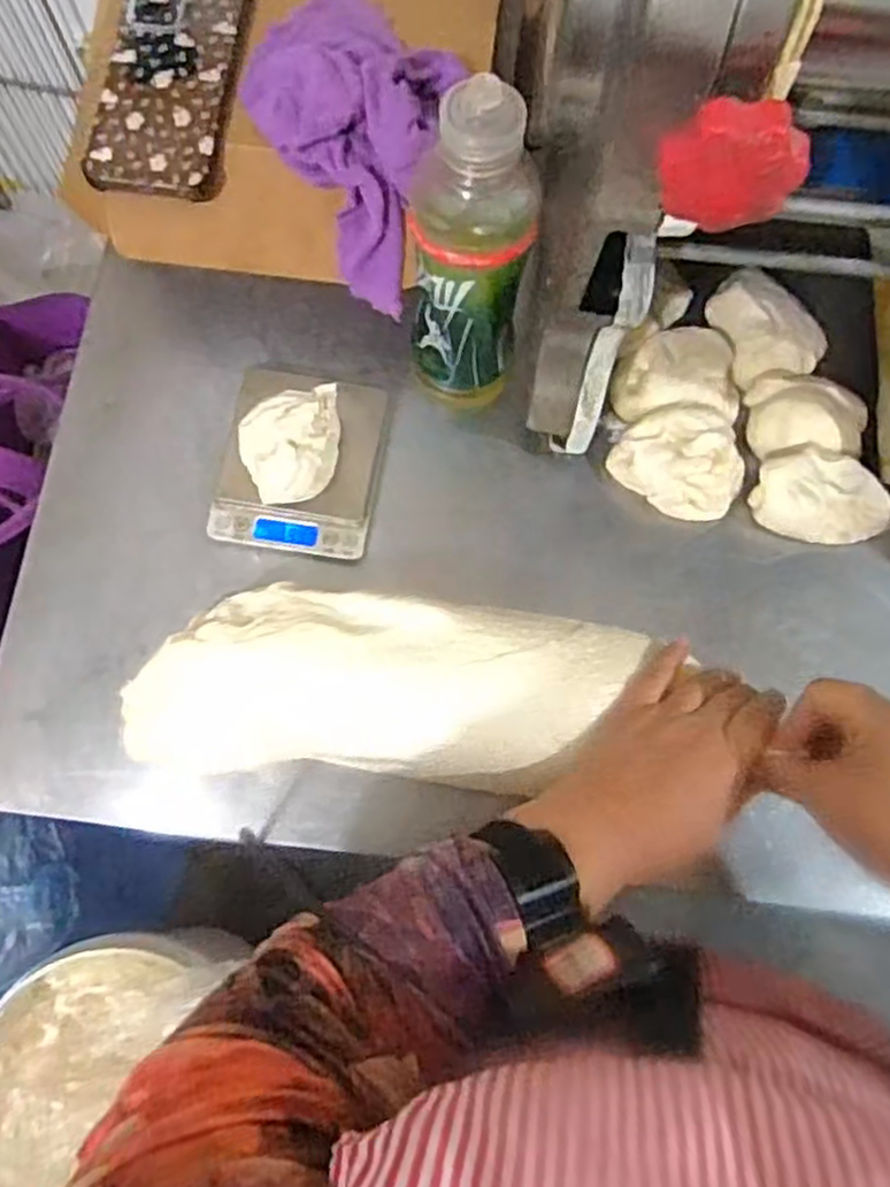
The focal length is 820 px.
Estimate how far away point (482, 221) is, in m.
0.45
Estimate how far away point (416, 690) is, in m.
0.46
